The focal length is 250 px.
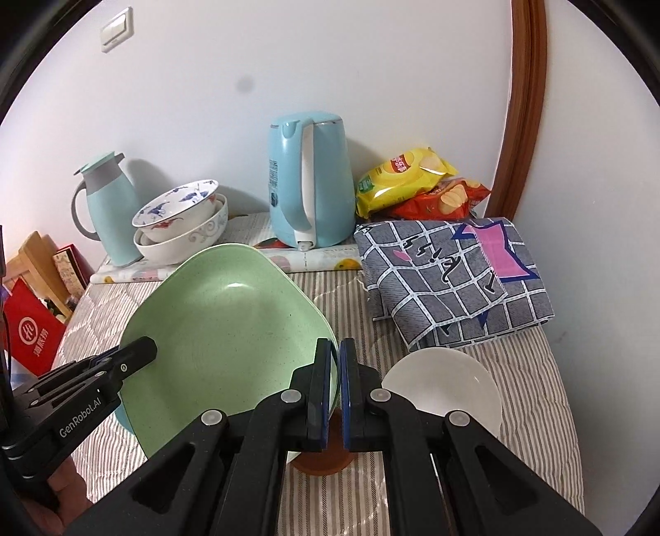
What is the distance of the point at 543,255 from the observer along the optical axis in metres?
0.393

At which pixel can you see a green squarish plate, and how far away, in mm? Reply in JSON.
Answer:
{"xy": [227, 330], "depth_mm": 156}

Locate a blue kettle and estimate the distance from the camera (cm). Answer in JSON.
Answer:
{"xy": [309, 182], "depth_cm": 32.4}

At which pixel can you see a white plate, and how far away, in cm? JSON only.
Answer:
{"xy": [446, 384], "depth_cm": 22.6}

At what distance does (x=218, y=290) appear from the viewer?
0.542 ft

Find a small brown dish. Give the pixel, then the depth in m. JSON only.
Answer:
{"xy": [322, 462], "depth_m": 0.186}

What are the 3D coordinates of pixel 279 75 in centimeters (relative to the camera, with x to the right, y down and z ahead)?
(-9.7, -35.6, 32.7)

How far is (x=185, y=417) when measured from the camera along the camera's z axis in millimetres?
131

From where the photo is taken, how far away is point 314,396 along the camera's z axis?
0.079 m

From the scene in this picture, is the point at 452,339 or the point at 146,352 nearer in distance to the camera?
the point at 146,352

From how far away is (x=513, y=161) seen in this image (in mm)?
404

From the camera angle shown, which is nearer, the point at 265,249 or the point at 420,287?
the point at 420,287

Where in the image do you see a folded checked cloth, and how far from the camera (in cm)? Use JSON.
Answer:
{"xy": [450, 276], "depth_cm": 31.1}

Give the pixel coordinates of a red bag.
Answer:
[33,334]

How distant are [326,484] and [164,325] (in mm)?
204

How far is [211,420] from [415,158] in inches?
17.59

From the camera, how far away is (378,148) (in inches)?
17.29

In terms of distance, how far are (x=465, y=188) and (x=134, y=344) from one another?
1.419 feet

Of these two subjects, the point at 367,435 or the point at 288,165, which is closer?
the point at 367,435

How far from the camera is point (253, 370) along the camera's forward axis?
143 millimetres

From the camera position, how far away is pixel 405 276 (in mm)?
285

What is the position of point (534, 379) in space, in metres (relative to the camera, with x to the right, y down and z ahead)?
(0.261, 0.130, 0.238)

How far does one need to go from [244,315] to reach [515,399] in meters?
0.310
